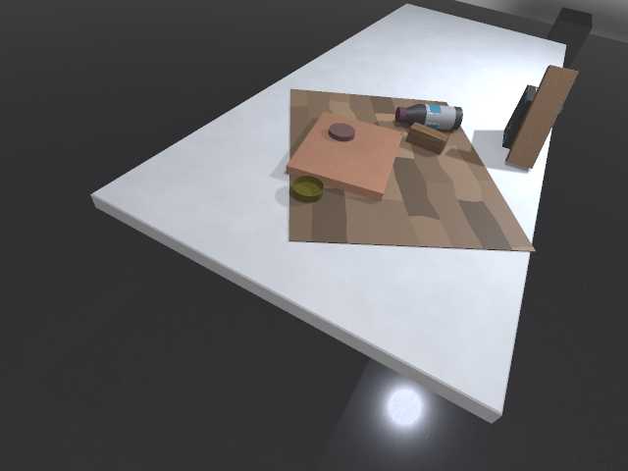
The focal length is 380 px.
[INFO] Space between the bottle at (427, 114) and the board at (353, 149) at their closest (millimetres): 37
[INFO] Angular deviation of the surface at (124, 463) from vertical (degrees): 90
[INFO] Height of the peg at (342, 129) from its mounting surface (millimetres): 10
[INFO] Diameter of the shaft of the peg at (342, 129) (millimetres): 49
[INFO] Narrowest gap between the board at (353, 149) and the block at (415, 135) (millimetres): 9
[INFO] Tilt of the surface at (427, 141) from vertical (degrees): 0
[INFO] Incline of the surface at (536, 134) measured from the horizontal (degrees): 63
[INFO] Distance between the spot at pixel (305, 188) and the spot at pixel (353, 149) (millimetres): 135
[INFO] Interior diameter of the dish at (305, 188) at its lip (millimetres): 49
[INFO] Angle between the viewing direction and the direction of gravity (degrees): 44
